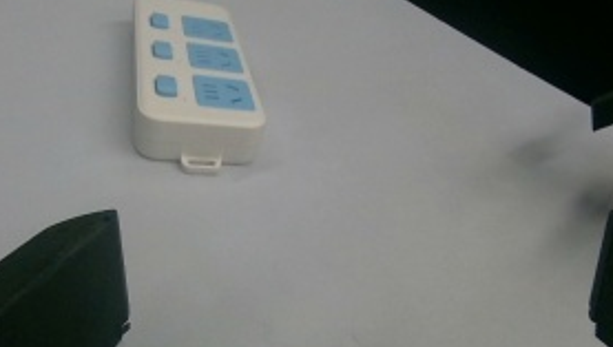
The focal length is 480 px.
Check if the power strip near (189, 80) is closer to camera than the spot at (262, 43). Yes.
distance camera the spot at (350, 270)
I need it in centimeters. 24.7 centimeters.
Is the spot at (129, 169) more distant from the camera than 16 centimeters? Yes.
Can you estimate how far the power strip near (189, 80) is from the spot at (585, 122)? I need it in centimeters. 42.4 centimeters.
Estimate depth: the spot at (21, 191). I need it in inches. 8.9 inches.
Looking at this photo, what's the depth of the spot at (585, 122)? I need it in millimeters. 504 millimeters.
